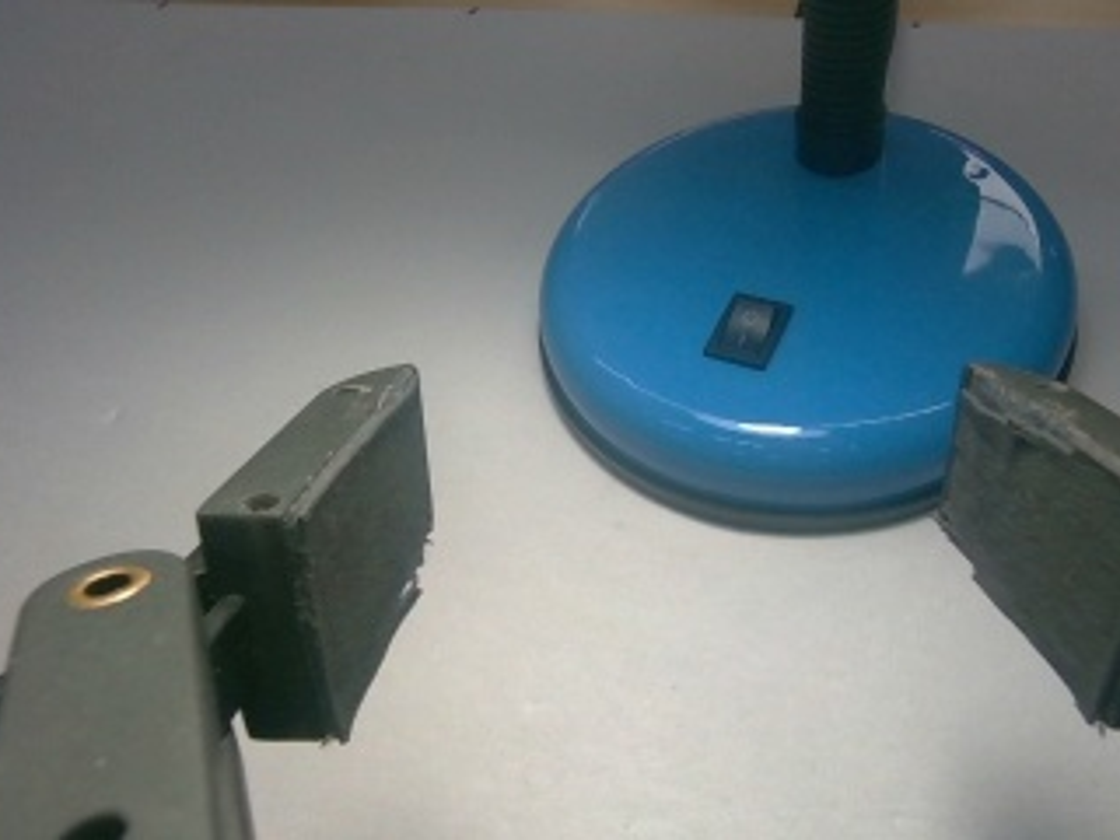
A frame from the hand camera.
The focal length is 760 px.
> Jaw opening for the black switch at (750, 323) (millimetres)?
approximately 14 mm
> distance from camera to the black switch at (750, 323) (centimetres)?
approximately 18.2 cm
